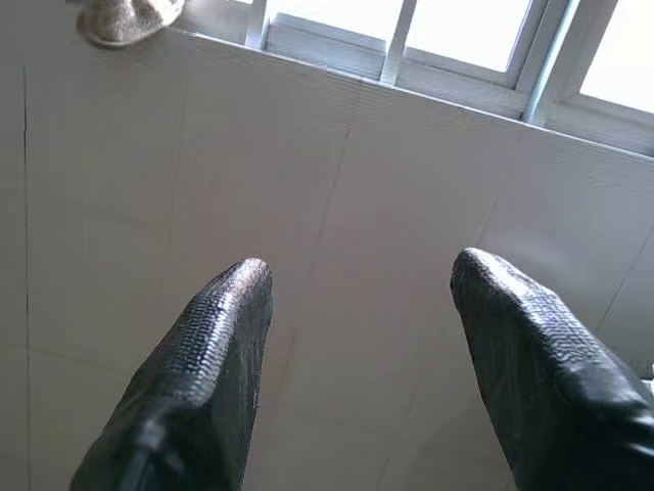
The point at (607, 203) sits 47.6 cm from the camera.
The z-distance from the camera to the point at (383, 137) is 46.5 cm.
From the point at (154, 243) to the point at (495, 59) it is 49.5 cm.
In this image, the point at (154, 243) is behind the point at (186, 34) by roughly 9.5 cm.
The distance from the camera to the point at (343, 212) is 49.8 cm.
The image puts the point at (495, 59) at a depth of 52.5 cm.
